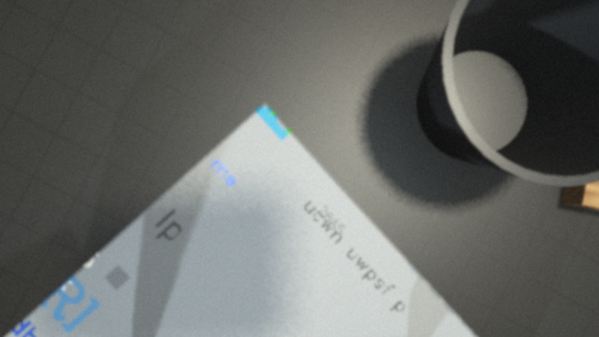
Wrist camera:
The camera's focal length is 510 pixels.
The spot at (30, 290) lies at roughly 23.2 cm from the camera.
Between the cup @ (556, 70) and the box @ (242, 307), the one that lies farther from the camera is the cup.
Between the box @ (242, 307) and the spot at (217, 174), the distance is 3.8 cm.
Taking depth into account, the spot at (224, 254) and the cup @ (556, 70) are 15.8 cm apart.
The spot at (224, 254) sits 14.4 cm from the camera.
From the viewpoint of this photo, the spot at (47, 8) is 23.7 cm away.
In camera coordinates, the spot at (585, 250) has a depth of 23.4 cm.
